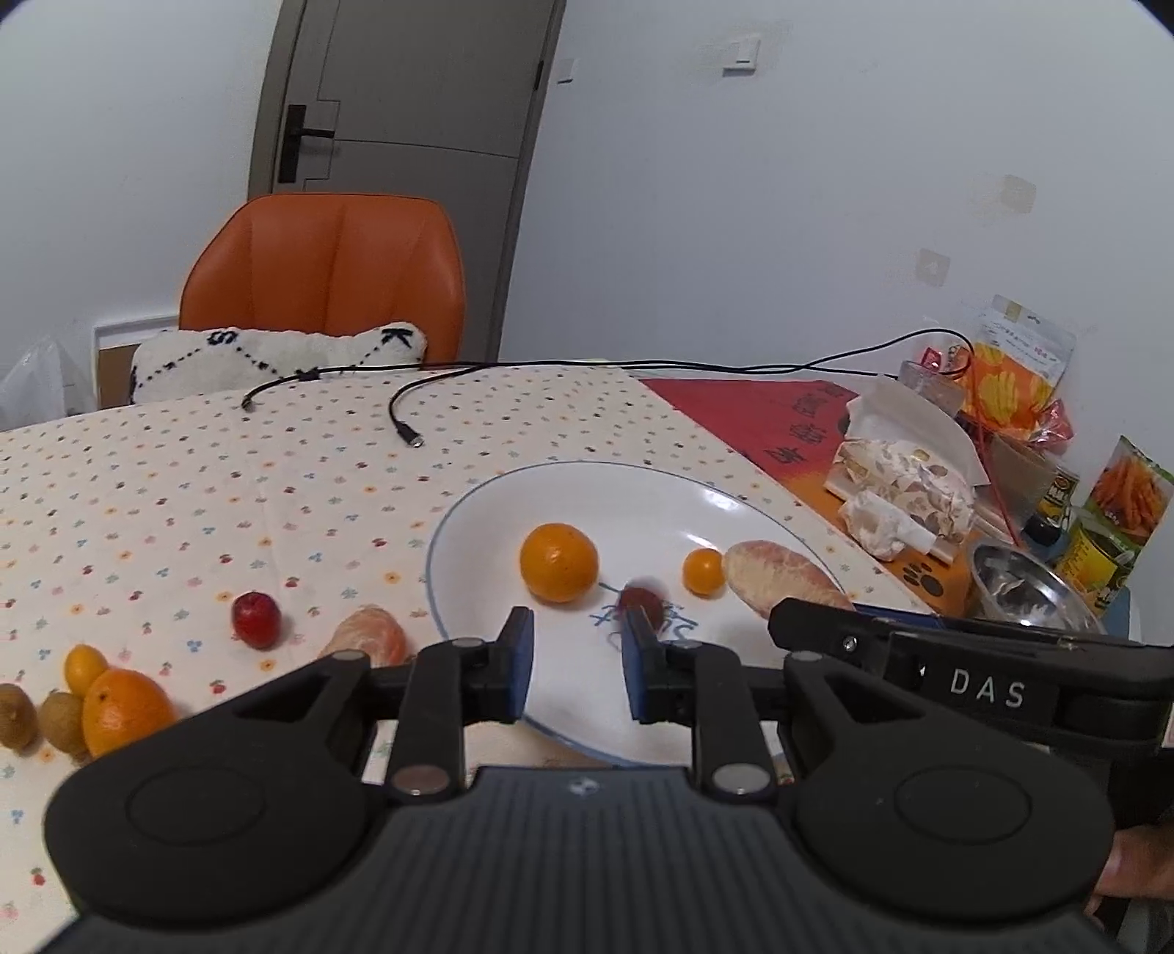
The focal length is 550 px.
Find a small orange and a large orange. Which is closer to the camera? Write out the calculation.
Small orange: pixel (704, 571), depth ≈ 28.6 cm
Large orange: pixel (558, 561), depth ≈ 25.2 cm
Comparison: 25.2 < 28.6
Answer: large orange
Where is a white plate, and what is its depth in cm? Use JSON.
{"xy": [477, 528], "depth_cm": 26.6}
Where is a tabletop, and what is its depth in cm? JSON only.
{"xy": [220, 499], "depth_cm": 28.5}
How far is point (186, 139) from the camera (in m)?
0.96
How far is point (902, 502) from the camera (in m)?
0.41
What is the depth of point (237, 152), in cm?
107.6
